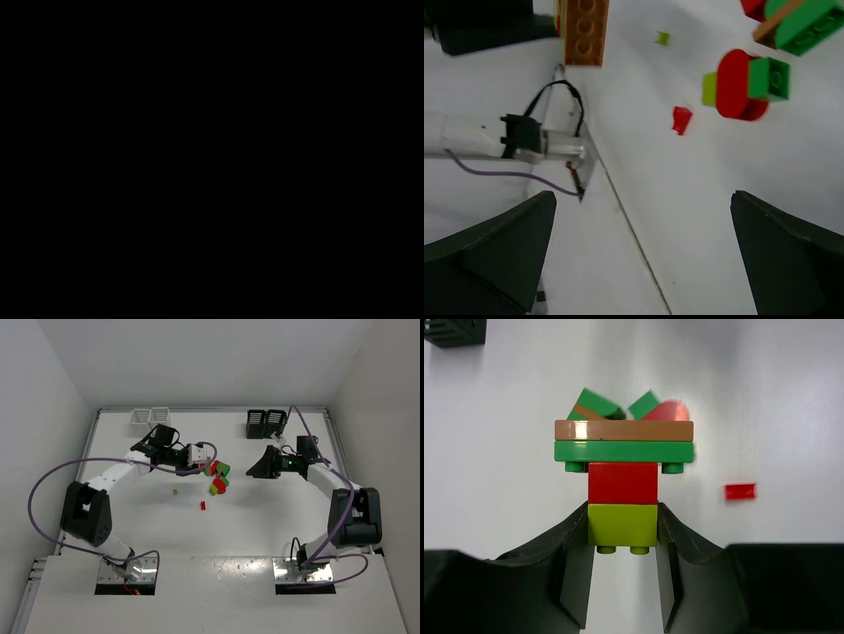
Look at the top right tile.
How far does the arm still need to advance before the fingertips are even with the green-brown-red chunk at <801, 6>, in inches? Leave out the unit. 5.6
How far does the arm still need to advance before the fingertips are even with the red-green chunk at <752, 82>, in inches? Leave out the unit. 5.0
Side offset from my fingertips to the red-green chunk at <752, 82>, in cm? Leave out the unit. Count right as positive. 9.2
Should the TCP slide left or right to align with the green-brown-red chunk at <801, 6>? right
